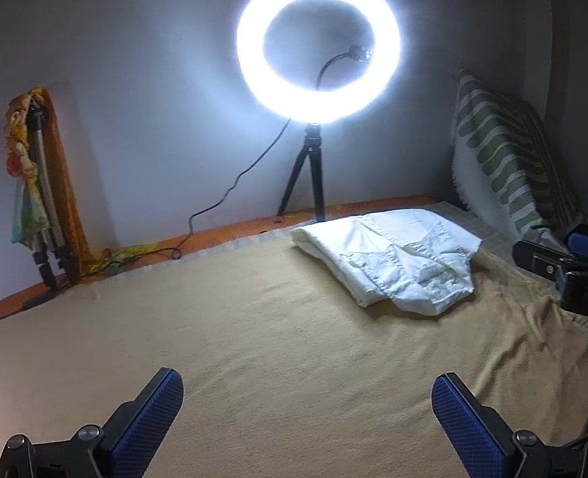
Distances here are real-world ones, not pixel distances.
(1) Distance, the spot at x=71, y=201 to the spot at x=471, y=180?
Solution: 90.1 cm
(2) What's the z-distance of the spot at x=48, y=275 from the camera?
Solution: 39.6 cm
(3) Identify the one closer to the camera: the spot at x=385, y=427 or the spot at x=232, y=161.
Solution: the spot at x=385, y=427
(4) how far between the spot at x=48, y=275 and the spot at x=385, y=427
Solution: 55.7 cm
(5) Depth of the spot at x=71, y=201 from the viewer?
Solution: 39.4 cm
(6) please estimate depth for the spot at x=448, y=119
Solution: 72.7 cm
